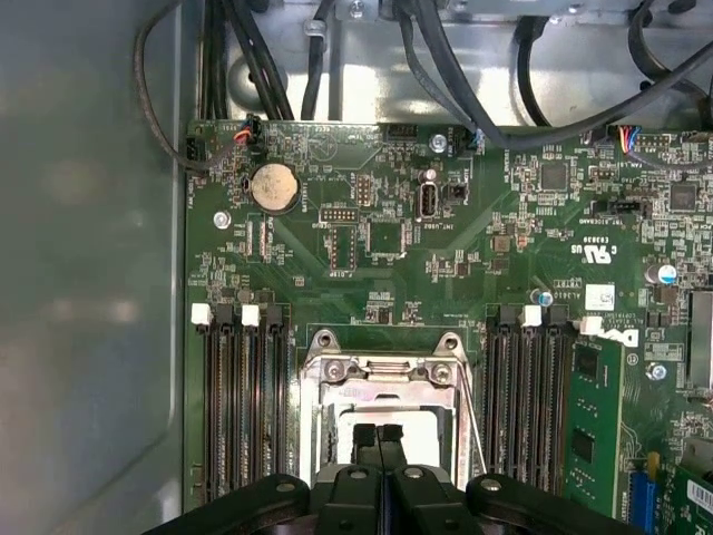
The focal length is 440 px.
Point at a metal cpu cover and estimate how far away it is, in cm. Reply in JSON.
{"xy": [419, 392], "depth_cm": 18.9}
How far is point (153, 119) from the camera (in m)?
0.16
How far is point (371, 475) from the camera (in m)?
0.11
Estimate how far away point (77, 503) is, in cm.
12.6
